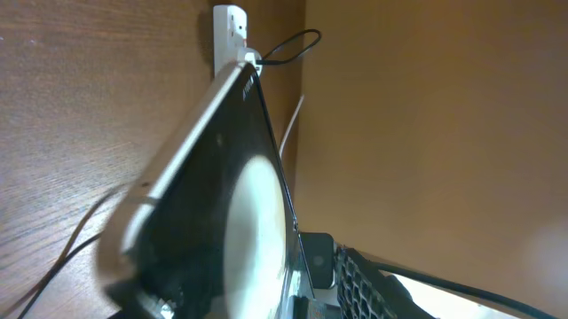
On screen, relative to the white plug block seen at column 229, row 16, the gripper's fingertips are lower.
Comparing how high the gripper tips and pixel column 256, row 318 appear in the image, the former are higher.
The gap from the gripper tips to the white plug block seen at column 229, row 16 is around 403 millimeters.
